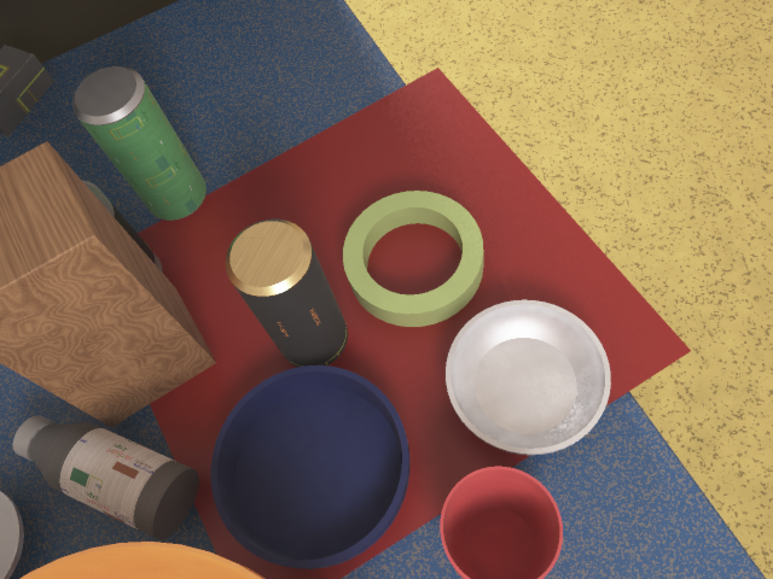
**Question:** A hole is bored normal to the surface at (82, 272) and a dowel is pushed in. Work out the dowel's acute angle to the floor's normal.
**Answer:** roughly 90°

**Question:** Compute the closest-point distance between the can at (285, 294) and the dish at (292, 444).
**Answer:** roughly 0.7 cm

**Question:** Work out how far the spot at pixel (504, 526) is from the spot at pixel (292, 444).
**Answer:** roughly 15.5 cm

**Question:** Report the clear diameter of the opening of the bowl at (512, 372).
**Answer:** roughly 10.2 cm

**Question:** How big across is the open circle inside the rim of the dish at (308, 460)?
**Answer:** roughly 12.4 cm

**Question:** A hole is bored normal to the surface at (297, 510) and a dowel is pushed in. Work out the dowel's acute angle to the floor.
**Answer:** roughly 90°

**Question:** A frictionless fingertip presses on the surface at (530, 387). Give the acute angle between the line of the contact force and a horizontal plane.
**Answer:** roughly 90°

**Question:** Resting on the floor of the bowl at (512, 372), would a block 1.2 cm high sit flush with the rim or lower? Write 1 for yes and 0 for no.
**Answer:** 1

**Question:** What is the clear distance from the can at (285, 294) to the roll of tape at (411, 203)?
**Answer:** roughly 1.8 cm

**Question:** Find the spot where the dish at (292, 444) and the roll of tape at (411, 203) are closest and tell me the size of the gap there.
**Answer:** roughly 5.4 cm

